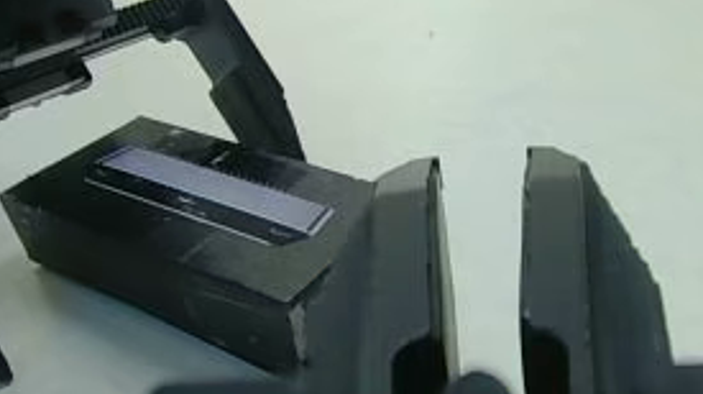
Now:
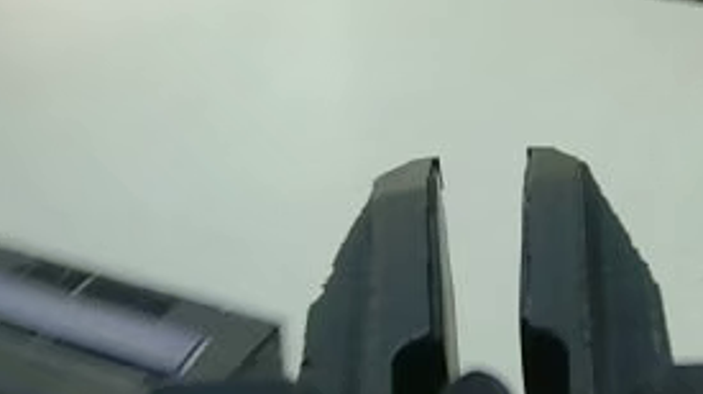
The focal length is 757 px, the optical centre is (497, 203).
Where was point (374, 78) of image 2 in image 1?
[498, 2]
